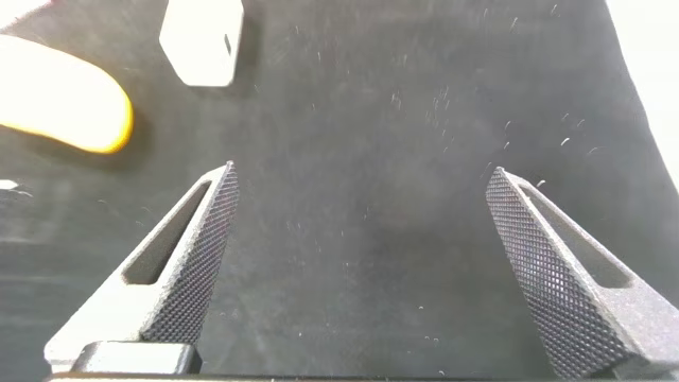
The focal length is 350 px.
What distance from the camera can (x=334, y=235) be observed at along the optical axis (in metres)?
0.23

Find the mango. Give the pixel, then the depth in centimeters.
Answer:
(64,100), 22.2 centimeters

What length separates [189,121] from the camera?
0.851ft

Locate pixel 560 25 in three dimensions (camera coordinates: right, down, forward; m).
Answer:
(0.199, -0.150, 0.303)

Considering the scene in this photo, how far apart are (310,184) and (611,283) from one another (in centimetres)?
18.4

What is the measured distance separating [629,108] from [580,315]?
0.28 metres

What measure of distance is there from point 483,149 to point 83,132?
276mm

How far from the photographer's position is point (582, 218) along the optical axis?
0.24m

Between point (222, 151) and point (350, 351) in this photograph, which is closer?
point (350, 351)

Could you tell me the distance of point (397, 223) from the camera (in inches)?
9.17

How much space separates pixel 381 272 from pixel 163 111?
20.1 centimetres

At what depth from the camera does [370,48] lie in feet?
0.95

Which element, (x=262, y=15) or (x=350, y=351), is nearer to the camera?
(x=350, y=351)

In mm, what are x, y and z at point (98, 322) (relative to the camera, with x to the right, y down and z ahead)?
(-50, 27, 71)

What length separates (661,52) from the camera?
0.29 meters

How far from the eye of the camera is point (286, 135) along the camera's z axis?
0.26m

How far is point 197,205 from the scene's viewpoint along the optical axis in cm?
10.6

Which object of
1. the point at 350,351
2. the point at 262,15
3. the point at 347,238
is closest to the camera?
the point at 350,351
